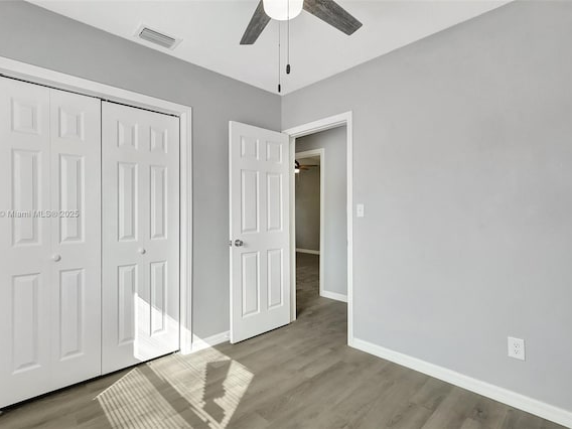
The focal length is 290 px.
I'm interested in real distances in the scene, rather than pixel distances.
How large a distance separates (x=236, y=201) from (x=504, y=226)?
2.11 metres

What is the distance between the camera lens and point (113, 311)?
7.32 feet

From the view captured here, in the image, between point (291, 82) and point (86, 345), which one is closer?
point (86, 345)

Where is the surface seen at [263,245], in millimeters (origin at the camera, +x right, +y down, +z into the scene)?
(-245, 324, 3089)

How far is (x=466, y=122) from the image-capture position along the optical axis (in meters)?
2.20

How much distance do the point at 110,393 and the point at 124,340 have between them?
384 millimetres

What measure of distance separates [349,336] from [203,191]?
1.96m

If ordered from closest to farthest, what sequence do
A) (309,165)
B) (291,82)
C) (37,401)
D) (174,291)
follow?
(37,401), (174,291), (291,82), (309,165)

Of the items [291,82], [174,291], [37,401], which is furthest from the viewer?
[291,82]

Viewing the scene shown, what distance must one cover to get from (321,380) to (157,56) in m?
2.94

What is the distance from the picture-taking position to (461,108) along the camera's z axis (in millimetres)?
2219

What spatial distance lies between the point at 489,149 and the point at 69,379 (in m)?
3.36

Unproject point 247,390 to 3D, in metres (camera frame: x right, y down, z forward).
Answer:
(-0.28, 1.25, 2.08)

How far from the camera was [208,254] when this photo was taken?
2786 millimetres

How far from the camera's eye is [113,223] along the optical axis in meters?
2.24

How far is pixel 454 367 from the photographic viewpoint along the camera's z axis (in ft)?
7.39

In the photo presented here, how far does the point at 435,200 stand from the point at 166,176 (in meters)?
2.22

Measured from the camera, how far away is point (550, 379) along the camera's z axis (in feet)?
6.20

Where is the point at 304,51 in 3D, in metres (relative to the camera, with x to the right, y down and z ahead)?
(0.15, -1.39, 2.52)

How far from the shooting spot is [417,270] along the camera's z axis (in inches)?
95.9

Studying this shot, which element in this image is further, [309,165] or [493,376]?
[309,165]

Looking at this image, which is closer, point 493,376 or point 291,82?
point 493,376

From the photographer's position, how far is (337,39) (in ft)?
7.72
